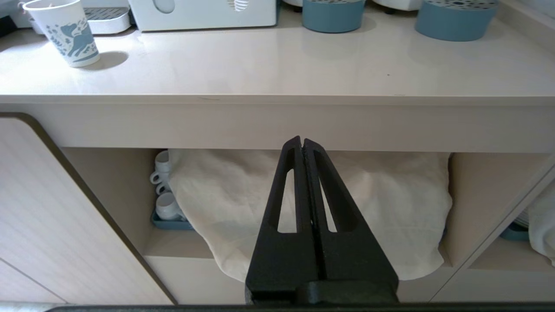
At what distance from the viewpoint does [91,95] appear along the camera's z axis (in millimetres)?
401

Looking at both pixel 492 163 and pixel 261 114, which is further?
pixel 492 163

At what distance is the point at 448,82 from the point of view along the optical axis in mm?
389

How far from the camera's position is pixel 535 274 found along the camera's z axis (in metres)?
0.688

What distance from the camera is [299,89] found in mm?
388

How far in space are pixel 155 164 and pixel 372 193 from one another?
56.4 cm

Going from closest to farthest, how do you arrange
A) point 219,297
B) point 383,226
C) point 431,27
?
point 431,27
point 383,226
point 219,297

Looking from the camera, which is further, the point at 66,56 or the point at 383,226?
the point at 383,226

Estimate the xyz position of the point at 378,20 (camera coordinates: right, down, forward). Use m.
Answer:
(0.206, -0.277, 0.579)

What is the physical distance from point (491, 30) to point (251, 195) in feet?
1.939

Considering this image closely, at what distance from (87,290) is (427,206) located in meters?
1.044

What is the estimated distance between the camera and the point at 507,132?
15.86 inches

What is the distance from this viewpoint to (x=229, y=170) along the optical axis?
711 mm

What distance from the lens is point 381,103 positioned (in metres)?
0.378

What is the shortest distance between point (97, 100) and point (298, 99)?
0.948 feet

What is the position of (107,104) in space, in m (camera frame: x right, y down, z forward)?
(-0.249, -0.075, 0.409)

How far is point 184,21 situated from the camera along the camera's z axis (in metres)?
0.556

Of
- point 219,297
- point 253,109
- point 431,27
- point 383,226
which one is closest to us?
point 253,109

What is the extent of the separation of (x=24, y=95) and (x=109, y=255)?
18.34 inches

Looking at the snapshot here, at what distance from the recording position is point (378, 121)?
15.71 inches

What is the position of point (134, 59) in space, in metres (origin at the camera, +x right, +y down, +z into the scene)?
(-0.245, -0.163, 0.479)

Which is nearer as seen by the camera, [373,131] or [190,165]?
[373,131]

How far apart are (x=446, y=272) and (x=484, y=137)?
459mm
